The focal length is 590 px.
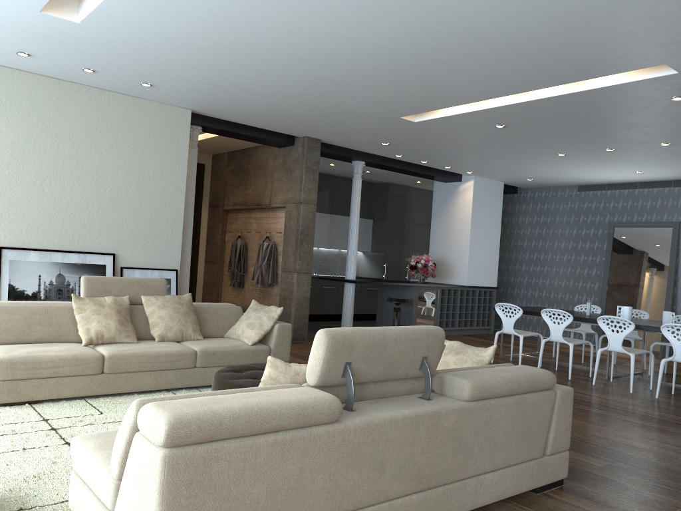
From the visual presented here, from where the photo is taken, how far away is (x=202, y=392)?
2.32m

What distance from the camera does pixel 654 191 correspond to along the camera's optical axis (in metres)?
10.2

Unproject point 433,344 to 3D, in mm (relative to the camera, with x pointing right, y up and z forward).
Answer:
(464, -444, 2952)

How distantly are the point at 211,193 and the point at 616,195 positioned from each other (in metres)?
7.37

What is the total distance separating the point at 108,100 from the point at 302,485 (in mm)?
5794

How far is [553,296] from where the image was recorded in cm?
1158

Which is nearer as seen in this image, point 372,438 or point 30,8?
point 372,438

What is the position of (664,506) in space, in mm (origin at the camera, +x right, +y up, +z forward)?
(1813, -1403, 3306)

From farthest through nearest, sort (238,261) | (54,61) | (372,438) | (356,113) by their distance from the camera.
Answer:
1. (238,261)
2. (356,113)
3. (54,61)
4. (372,438)

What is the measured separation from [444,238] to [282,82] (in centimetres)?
622

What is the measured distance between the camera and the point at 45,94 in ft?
20.8

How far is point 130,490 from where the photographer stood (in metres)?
2.09

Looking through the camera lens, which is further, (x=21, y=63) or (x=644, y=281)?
(x=644, y=281)

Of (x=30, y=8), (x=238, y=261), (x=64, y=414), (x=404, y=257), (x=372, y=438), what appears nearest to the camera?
(x=372, y=438)

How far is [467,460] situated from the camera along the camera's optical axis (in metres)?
2.90

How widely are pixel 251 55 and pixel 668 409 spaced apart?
5.25 m

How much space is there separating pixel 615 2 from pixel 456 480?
10.1 ft

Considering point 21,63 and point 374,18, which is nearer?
point 374,18

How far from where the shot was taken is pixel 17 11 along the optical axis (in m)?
4.59

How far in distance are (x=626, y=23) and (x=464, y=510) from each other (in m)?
3.34

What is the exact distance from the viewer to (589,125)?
268 inches

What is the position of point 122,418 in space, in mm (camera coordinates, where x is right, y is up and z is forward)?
(-1549, -1153, 4181)

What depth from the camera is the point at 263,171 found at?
30.8 feet
